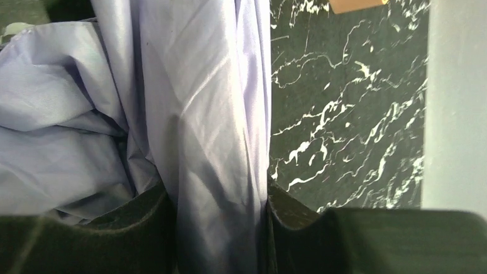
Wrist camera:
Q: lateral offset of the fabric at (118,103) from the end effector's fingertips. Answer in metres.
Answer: left by 0.039 meters
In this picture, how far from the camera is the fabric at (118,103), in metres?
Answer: 0.110 meters
